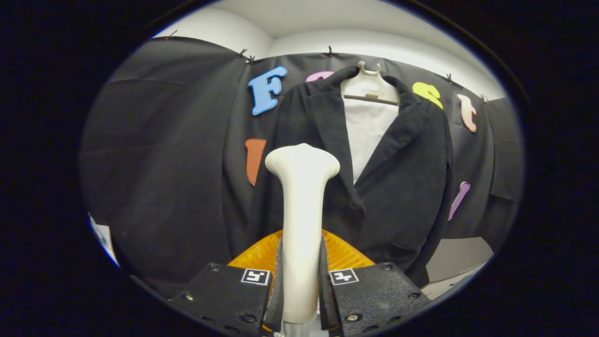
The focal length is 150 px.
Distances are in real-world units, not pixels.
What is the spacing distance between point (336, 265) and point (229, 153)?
2.713 feet

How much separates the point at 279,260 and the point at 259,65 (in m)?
1.155

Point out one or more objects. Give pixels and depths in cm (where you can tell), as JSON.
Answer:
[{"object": "steamer", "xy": [302, 210], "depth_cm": 12.0}, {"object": "jacket", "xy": [402, 187], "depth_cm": 22.8}, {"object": "pale hanger", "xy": [369, 86]}]

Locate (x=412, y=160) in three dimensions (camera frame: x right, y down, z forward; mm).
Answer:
(200, -21, 224)

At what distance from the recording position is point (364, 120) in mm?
251

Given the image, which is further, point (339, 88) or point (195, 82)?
point (195, 82)

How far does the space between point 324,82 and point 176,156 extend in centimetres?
66.9

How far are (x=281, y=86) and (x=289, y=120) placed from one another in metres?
0.606

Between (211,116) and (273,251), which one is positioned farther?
(211,116)

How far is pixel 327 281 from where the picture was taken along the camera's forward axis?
61mm

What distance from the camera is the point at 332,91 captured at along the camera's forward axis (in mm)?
252

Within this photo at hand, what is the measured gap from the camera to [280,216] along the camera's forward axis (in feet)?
0.999

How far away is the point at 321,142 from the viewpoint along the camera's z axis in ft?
0.865

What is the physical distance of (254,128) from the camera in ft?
2.445

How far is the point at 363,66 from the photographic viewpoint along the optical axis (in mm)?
261

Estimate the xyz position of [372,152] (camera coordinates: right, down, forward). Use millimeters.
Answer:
(122, -37, 249)

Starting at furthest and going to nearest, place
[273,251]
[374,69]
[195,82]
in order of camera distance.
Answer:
[195,82], [374,69], [273,251]

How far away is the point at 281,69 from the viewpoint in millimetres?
706
